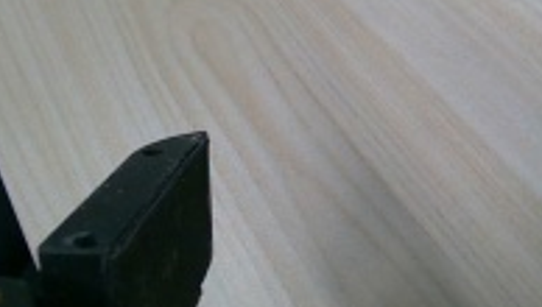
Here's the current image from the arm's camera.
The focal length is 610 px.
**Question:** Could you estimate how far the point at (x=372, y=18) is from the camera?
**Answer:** The depth at the point at (x=372, y=18) is 156 mm.

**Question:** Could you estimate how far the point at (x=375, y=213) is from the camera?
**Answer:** The depth at the point at (x=375, y=213) is 136 mm.

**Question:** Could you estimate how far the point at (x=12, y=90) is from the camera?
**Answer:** The depth at the point at (x=12, y=90) is 199 mm.

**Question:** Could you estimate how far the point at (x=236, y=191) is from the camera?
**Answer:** The depth at the point at (x=236, y=191) is 153 mm.

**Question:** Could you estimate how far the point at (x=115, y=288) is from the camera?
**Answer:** The depth at the point at (x=115, y=288) is 68 mm.

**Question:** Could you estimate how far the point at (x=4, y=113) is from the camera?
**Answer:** The depth at the point at (x=4, y=113) is 196 mm.

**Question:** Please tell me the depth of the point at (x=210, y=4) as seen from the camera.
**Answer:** The estimated depth of the point at (x=210, y=4) from the camera is 180 mm.

